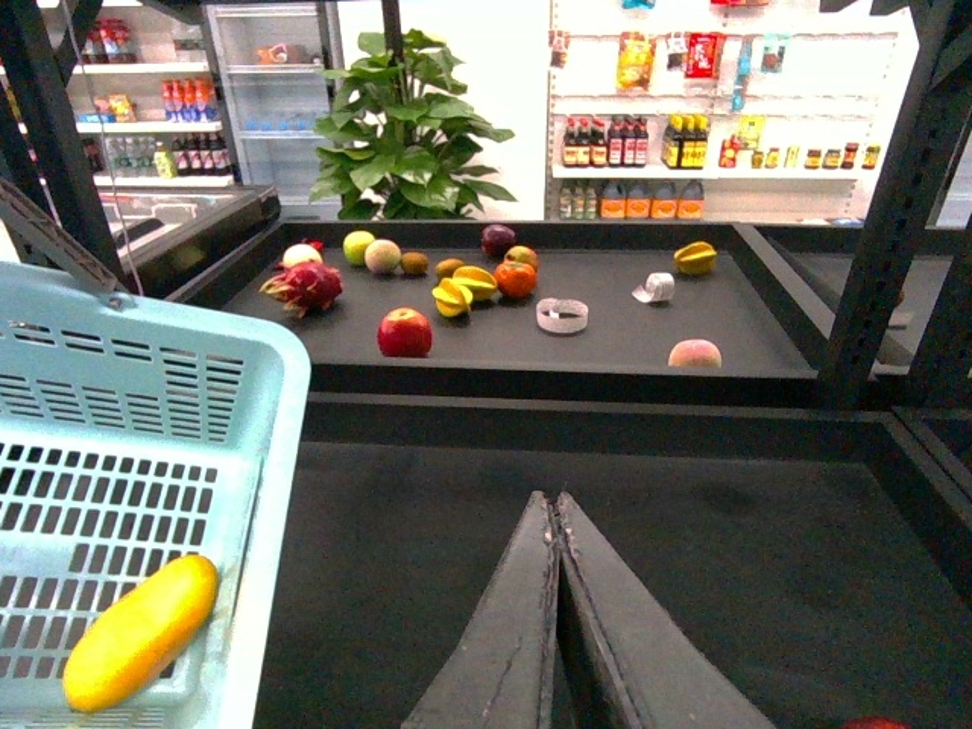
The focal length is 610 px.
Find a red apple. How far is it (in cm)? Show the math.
Position in the image: (406, 330)
Edge pixels: (377, 332), (432, 332)
Size in the image = 432 − 377 = 55 px
Actual size ≈ 9.3 cm
Depth = focal length × actual size / size in the image = 610 × 9.3 / 55 = 103.1 cm
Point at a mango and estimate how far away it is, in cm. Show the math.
Position in the image: (140, 629)
Edge pixels: (114, 605), (168, 664)
Size in the image = √((168 − 114)² + (664 − 605)²) = 80 px
Actual size ≈ 5.7 cm
Depth = focal length × actual size / size in the image = 610 × 5.7 / 80 = 43.5 cm
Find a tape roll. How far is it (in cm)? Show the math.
Position in the image: (562, 313)
Edge pixels: (535, 316), (588, 316)
Size in the image = 588 − 535 = 53 px
Actual size ≈ 10.1 cm
Depth = focal length × actual size / size in the image = 610 × 10.1 / 53 = 116.2 cm
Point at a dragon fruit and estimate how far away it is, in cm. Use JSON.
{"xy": [306, 284], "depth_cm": 119.6}
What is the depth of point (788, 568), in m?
0.64
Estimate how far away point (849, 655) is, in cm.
55.6
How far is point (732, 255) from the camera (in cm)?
142.6
